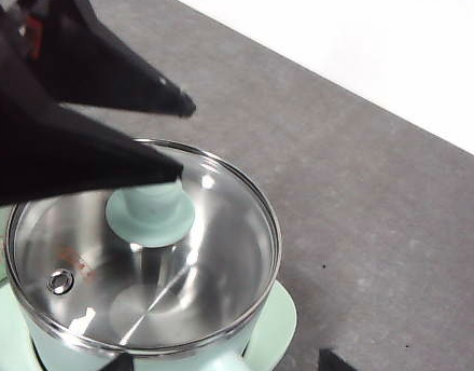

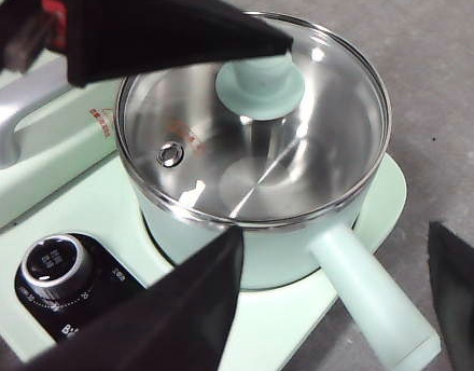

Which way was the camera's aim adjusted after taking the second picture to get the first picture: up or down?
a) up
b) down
a)
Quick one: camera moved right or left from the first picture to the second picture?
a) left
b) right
a)
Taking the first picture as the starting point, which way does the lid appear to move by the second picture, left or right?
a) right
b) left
a)
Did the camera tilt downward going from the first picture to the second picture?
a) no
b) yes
b)
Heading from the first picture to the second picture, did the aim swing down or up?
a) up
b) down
b)
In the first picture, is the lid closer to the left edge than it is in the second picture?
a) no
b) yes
b)
